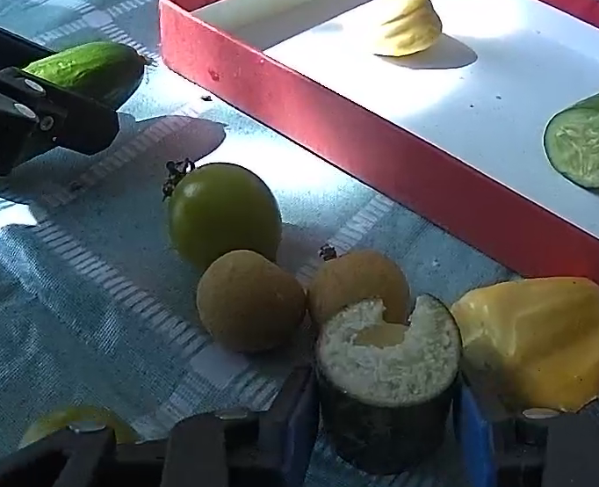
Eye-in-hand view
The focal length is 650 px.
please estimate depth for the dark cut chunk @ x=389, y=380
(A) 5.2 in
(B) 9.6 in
A
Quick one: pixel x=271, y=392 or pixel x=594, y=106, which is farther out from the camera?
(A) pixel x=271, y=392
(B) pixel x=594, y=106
B
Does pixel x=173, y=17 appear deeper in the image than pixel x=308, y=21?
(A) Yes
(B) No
B
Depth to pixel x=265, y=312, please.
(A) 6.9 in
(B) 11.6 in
A
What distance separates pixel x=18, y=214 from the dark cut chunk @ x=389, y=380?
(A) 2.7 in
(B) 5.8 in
B
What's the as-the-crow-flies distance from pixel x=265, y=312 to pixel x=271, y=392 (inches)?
0.9 in
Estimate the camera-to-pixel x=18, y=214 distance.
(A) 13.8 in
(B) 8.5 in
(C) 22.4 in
B
